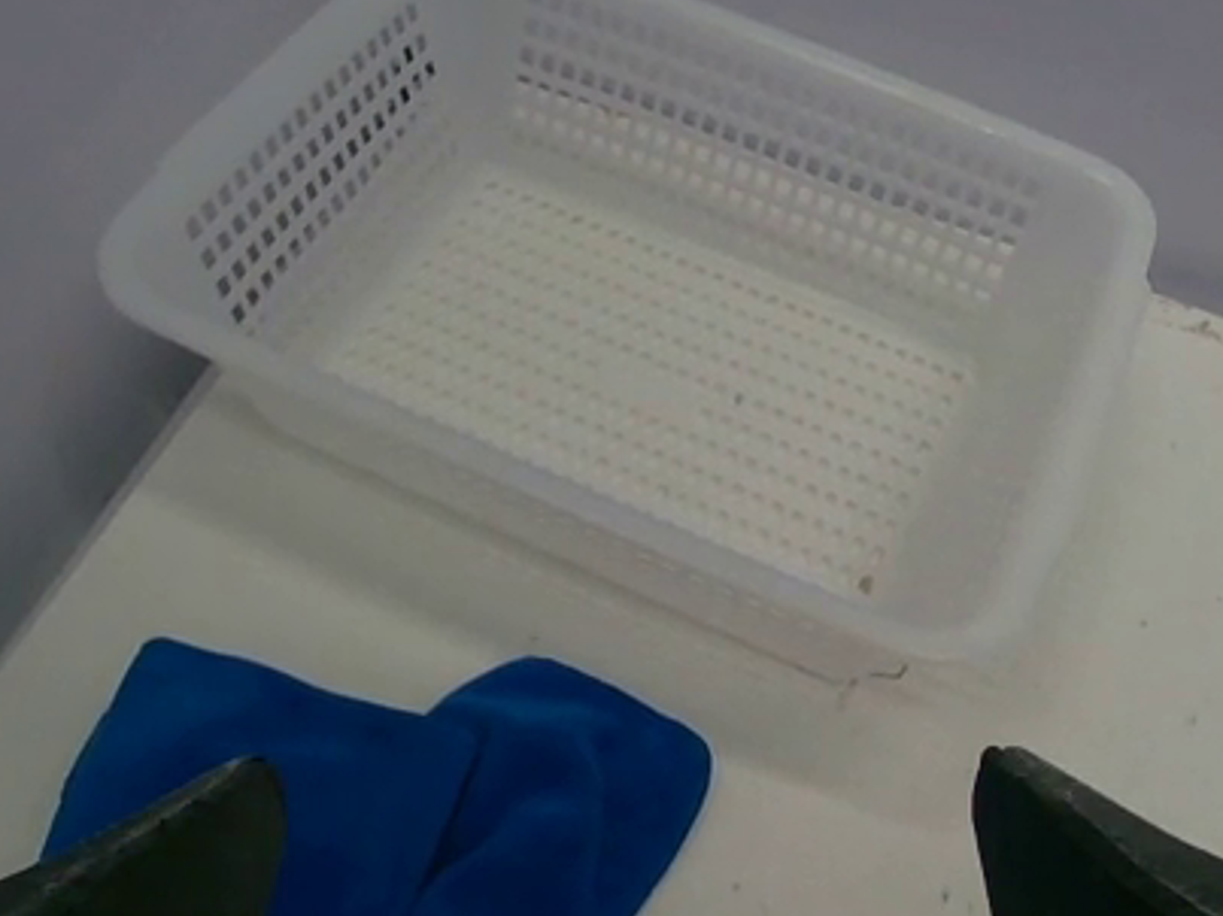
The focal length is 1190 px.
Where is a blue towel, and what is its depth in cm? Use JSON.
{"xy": [477, 844], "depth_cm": 39.4}
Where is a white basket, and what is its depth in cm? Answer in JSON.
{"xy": [726, 313], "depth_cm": 56.3}
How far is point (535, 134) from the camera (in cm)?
58.4
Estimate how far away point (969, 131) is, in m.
0.500
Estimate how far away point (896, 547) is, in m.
0.507
